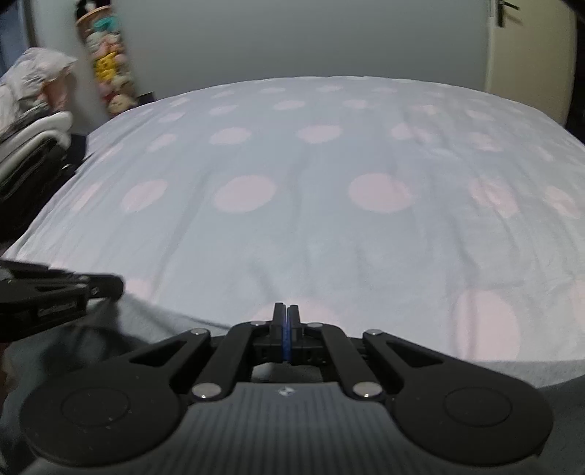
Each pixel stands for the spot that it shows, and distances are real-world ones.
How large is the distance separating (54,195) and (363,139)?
0.554m

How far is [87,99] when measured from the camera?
4.306ft

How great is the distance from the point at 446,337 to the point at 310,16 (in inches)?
65.06

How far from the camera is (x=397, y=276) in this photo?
0.625ft

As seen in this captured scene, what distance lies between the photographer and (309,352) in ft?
0.305

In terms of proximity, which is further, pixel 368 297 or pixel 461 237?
pixel 461 237

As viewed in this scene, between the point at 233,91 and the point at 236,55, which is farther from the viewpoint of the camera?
the point at 236,55

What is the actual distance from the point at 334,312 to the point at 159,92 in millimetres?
2004

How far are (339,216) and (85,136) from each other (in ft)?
2.055

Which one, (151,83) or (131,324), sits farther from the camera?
(151,83)

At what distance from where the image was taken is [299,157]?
33.2 cm

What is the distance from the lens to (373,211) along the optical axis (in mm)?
245

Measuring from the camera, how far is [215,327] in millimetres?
177

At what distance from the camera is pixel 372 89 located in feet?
1.909

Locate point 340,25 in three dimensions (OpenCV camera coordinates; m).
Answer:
(0.287, -1.219, 1.134)

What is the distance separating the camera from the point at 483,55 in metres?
0.989

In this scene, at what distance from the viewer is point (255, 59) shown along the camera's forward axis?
1345mm

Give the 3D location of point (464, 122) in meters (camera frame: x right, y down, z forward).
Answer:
(0.339, -0.237, 0.407)

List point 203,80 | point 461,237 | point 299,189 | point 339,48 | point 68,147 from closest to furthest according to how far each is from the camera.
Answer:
point 461,237
point 299,189
point 68,147
point 339,48
point 203,80

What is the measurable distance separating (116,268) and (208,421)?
23.4 centimetres

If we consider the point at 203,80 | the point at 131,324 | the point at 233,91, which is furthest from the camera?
the point at 203,80

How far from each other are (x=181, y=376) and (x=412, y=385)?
6.0 centimetres

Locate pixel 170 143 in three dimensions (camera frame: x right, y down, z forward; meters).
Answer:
(-0.210, -0.184, 0.434)
